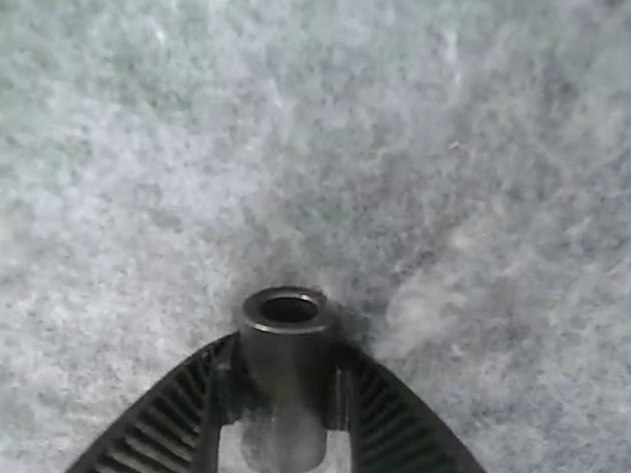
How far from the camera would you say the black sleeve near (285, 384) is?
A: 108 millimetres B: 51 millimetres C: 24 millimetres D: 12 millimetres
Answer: A
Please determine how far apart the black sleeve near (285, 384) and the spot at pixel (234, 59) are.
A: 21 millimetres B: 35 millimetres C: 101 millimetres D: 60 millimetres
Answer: D
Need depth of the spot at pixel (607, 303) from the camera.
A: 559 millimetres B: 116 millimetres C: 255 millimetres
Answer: B
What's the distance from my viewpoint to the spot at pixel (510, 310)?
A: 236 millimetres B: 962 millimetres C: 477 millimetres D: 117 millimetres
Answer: D
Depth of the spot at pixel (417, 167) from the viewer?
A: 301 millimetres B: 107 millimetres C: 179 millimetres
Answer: B
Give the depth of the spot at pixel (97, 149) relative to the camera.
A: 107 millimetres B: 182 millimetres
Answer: A
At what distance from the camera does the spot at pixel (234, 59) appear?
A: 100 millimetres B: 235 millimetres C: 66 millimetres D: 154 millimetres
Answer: A
